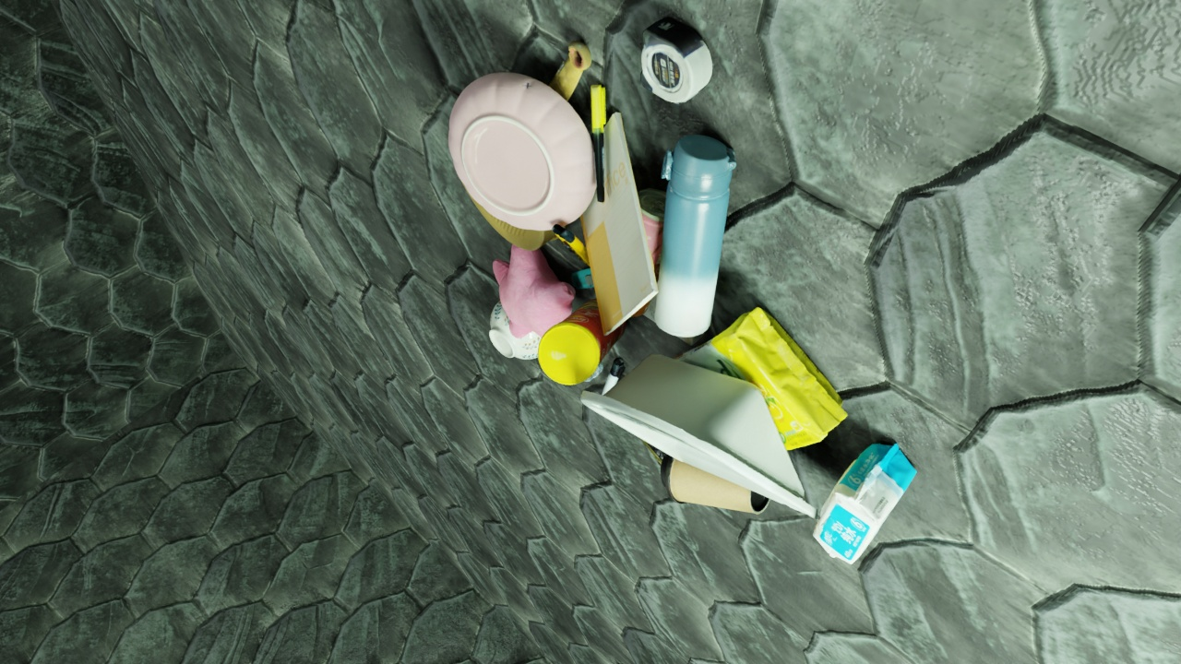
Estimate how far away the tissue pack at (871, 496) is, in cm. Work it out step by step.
Edge pixels: (899, 446), (827, 552)
Actual size parallel to the image plane ≈ 14.3 cm
Apparent size = √((899 − 827)² + (552 − 446)²) = 128 px
Focal length ≈ 850 px
Distance from the camera = focal length × actual size / apparent size = 850 × 14.3 / 128 = 95.0 cm
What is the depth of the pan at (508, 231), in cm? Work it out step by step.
Edge pixels: (590, 51), (484, 218)
Actual size parallel to the image plane ≈ 23.8 cm
Apparent size = √((590 − 484)² + (218 − 51)²) = 198 px
Distance from the camera = focal length × actual size / apparent size = 850 × 23.8 / 198 = 102.2 cm
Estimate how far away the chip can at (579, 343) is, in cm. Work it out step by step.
Edge pixels: (540, 368), (599, 311)
Actual size parallel to the image plane ≈ 10.1 cm
Apparent size = √((599 − 540)² + (368 − 311)²) = 82 px
Distance from the camera = focal length × actual size / apparent size = 850 × 10.1 / 82 = 104.7 cm
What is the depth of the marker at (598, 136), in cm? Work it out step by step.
Edge pixels: (598, 84), (598, 201)
Actual size parallel to the image plane ≈ 12.6 cm
Apparent size = 201 − 84 = 117 px
Distance from the camera = focal length × actual size / apparent size = 850 × 12.6 / 117 = 91.5 cm
